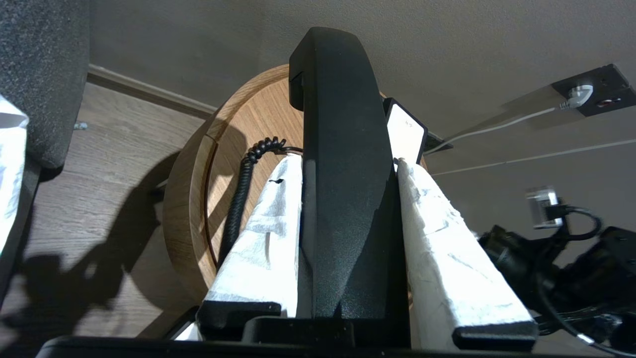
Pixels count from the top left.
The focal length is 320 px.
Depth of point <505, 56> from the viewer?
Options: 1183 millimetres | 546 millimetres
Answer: 546 millimetres
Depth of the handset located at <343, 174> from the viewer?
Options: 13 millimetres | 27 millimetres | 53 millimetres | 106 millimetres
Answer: 106 millimetres
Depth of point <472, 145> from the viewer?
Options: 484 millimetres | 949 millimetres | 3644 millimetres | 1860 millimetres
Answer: 949 millimetres
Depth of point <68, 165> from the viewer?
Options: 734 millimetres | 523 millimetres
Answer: 734 millimetres
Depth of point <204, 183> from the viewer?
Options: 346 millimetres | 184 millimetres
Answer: 346 millimetres
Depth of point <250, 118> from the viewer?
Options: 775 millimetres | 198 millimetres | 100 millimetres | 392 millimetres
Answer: 392 millimetres
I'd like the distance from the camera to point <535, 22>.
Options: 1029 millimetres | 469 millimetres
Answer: 469 millimetres
